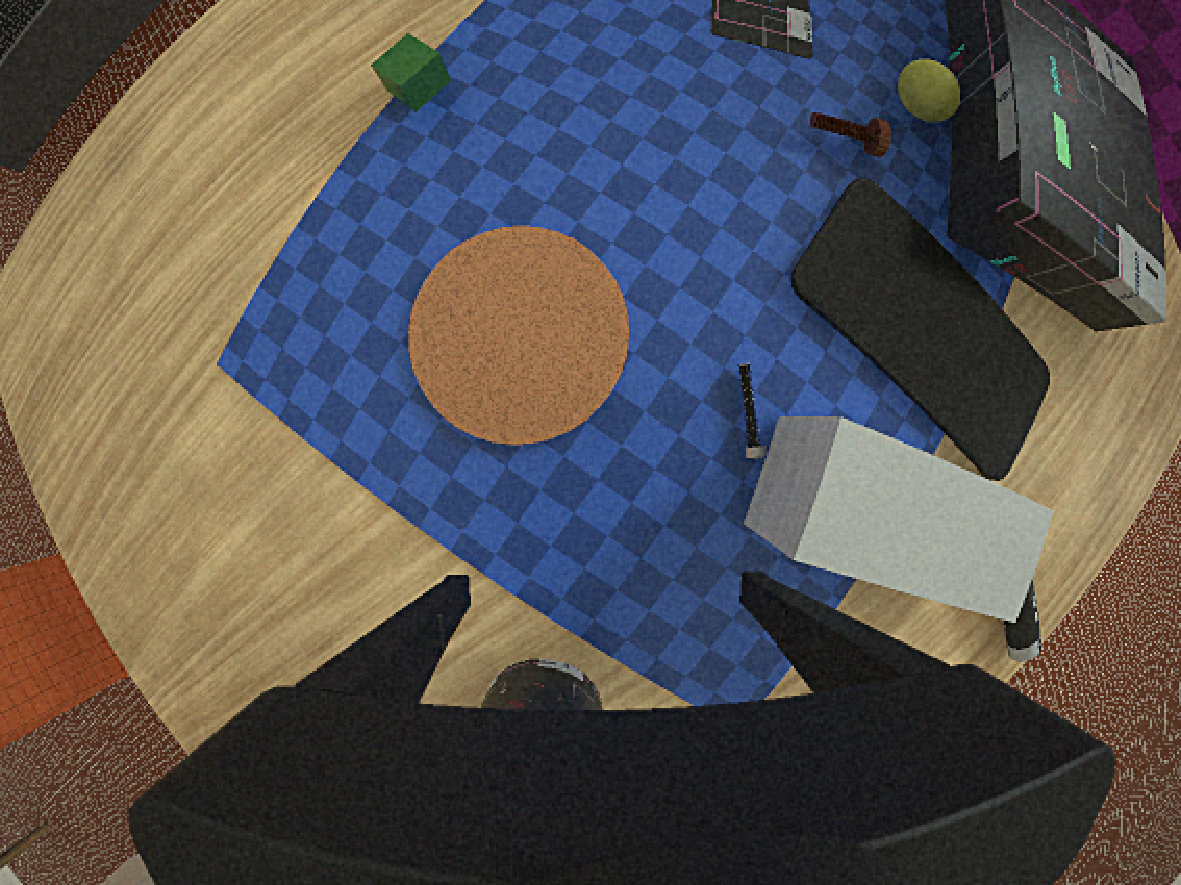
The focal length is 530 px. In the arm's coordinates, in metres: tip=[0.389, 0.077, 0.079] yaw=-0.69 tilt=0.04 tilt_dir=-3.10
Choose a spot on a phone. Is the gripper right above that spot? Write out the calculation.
Phone: at (923, 325)
Going straight down, the gripper lands at: (603, 549)
Offset right in the picture: about 0.146 m
Offset up in the picture: about 0.096 m
Picture right, in the arm's axes = (cos(yaw), sin(yaw)) = (cos(-0.69), sin(-0.69)) = (0.771, -0.637)
Picture up, in the arm's axes = (-sin(yaw), cos(yaw)) = (0.637, 0.771)
Move = offset right * picture right + offset up * picture up = 0.146 * (0.771, -0.637) + 0.096 * (0.637, 0.771) = (0.174, -0.019) m
New position = tip + move = (0.389, 0.077) + (0.174, -0.019) = (0.563, 0.058) m
Length of the move = sqrt(0.174^2 + (-0.019)^2) = 0.175 m
Lined up (within 0.02 m)? 0.175 >= 0.02, so no
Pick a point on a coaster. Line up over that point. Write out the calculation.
Coaster: at (519, 334)
Going straight down, the gripper lands at: (603, 549)
Offset right in the picture: about -0.033 m
Offset up in the picture: about 0.088 m
Picture right, in the arm's axes = (cos(yaw), sin(yaw)) = (cos(-0.69), sin(-0.69)) = (0.771, -0.637)
Picture up, in the arm's axes = (-sin(yaw), cos(yaw)) = (0.637, 0.771)
Move = offset right * picture right + offset up * picture up = -0.033 * (0.771, -0.637) + 0.088 * (0.637, 0.771) = (0.031, 0.089) m
New position = tip + move = (0.389, 0.077) + (0.031, 0.089) = (0.420, 0.166) m
Length of the move = sqrt(0.031^2 + 0.089^2) = 0.094 m
Lined up before the move (within 0.02 m)? 0.094 >= 0.02, so no
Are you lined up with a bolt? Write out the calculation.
Bolt: at (750, 417)
Going straight down, the gripper lands at: (603, 549)
Offset right in the picture: about 0.060 m
Offset up in the picture: about 0.055 m
Picture right, in the arm's axes = (cos(yaw), sin(yaw)) = (cos(-0.69), sin(-0.69)) = (0.771, -0.637)
Picture up, in the arm's axes = (-sin(yaw), cos(yaw)) = (0.637, 0.771)
Move = offset right * picture right + offset up * picture up = 0.060 * (0.771, -0.637) + 0.055 * (0.637, 0.771) = (0.081, 0.004) m
New position = tip + move = (0.389, 0.077) + (0.081, 0.004) = (0.470, 0.081) m
Length of the move = sqrt(0.081^2 + 0.004^2) = 0.081 m
Lined up (within 0.02 m)? 0.081 >= 0.02, so no
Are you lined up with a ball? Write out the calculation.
Ball: at (930, 90)
Going straight down, the gripper lands at: (603, 549)
Offset right in the picture: about 0.159 m
Offset up in the picture: about 0.211 m
Picture right, in the arm's axes = (cos(yaw), sin(yaw)) = (cos(-0.69), sin(-0.69)) = (0.771, -0.637)
Picture up, in the arm's axes = (-sin(yaw), cos(yaw)) = (0.637, 0.771)
Move = offset right * picture right + offset up * picture up = 0.159 * (0.771, -0.637) + 0.211 * (0.637, 0.771) = (0.257, 0.061) m
New position = tip + move = (0.389, 0.077) + (0.257, 0.061) = (0.646, 0.138) m
Length of the move = sqrt(0.257^2 + 0.061^2) = 0.264 m
Lined up (within 0.02 m)? 0.264 >= 0.02, so no
